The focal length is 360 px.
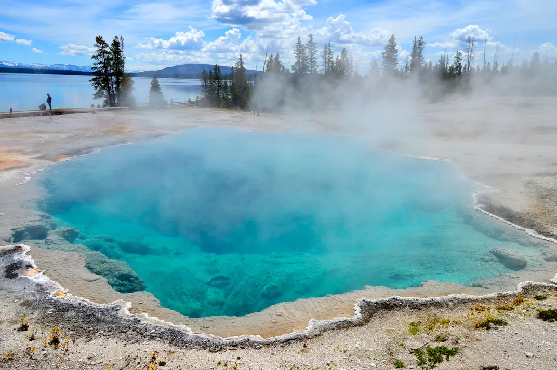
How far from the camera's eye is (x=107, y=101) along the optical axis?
3441 cm

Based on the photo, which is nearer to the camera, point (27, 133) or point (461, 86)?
point (27, 133)

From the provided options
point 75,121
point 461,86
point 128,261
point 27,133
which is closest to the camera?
point 128,261

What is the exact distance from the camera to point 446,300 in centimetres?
564

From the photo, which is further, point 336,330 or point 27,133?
point 27,133

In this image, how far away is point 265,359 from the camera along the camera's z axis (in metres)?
4.27

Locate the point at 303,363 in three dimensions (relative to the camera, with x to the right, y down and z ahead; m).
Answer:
(0.30, 2.09, 4.18)

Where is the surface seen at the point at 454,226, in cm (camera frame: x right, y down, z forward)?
(452, 106, 912)

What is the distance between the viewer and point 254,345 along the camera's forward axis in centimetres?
459

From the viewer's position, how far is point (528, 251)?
24.6 feet

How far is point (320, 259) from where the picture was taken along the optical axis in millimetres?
7902

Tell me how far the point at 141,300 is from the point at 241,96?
32.3m

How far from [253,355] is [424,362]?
1.99 metres

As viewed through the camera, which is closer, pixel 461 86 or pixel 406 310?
pixel 406 310

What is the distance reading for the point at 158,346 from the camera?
4496 millimetres

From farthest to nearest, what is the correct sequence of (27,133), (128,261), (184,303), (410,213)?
1. (27,133)
2. (410,213)
3. (128,261)
4. (184,303)

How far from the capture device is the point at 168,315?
5320 millimetres

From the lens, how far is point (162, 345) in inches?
178

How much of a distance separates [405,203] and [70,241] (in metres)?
8.97

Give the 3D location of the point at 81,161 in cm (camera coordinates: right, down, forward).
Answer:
(-759, -90, 1373)

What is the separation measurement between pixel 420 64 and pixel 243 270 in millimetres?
43587

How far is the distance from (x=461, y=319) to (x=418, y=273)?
211 centimetres

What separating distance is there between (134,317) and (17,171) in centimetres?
897
